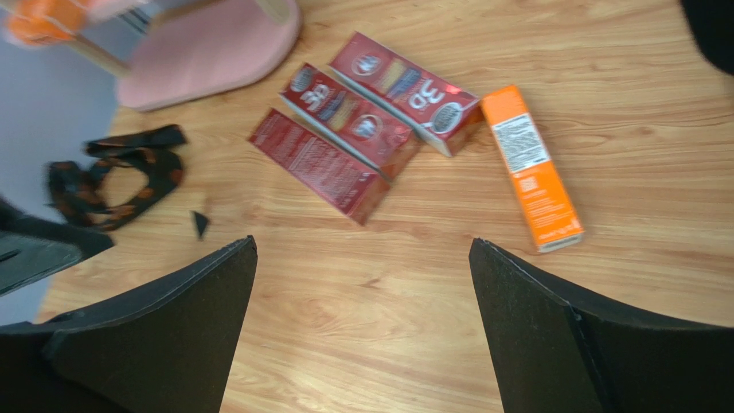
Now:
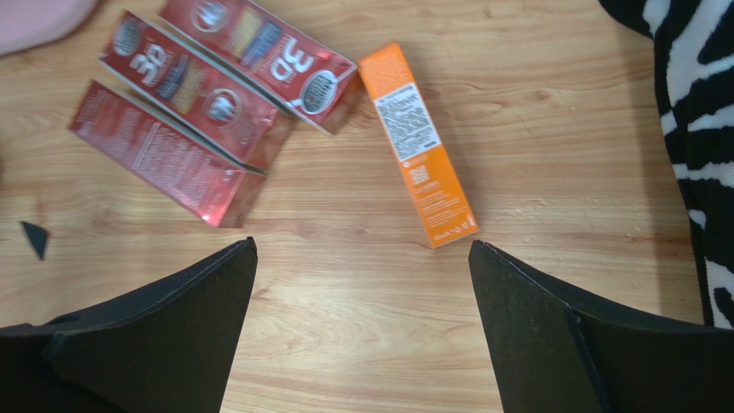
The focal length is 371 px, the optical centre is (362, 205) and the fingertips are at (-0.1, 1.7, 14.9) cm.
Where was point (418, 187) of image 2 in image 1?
[526, 194]
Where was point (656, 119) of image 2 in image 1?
out of view
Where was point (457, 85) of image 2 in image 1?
[565, 121]
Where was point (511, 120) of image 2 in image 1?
[616, 150]
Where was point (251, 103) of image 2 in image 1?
[390, 125]
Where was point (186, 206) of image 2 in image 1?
[326, 198]
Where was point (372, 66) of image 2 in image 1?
[492, 100]
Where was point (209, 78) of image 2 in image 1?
[359, 107]
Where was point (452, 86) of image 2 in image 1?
[559, 122]
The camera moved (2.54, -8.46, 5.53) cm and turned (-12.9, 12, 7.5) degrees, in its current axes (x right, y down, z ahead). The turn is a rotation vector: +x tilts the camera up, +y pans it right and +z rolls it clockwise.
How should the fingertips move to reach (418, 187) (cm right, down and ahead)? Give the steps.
In image 1: (526, 194)
Lens distortion: small
Without the rotation = (526, 194) rotated by (12.9, -12, -7.5) degrees = (436, 96)
Disparity in y = 96 - 187 = -91 px
Pixels from centre = 96 - 205 = -109 px
Depth = (focal length · move down - pixels from centre · move ahead) / disparity = (371 · (-8.46) - (-109) · 5.53) / (-91) = (-3138.66 - (-602.77)) / (-91) = -2535.89 / (-91) = 27.9 cm
Right of the camera = (x - centre x) · depth / focal length = (418 - 362) · 27.9 / 371 = 4.2 cm
Down from the camera = (y - centre y) · depth / focal length = (187 - 205) · 27.9 / 371 = -1.4 cm
From the fingertips = (right, down, depth) - fingertips = (4.2, -1.4, 27.9) - (-0.1, 1.7, 14.9) = (4.3, -3.1, 13.0) cm
Is that point where the fingertips would close? no
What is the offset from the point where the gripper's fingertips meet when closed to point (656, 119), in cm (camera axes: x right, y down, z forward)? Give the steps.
In image 1: out of view, so can't triangulate
Estimated depth ≈ 27.2 cm
Right of the camera ≈ 21.9 cm
Down from the camera ≈ -6.4 cm
From the fingertips = (right, down, depth) - fingertips = (21.9, -6.4, 27.2) - (-0.1, 1.7, 14.9) = (22.0, -8.1, 12.3) cm
Is that point where the fingertips would close? no
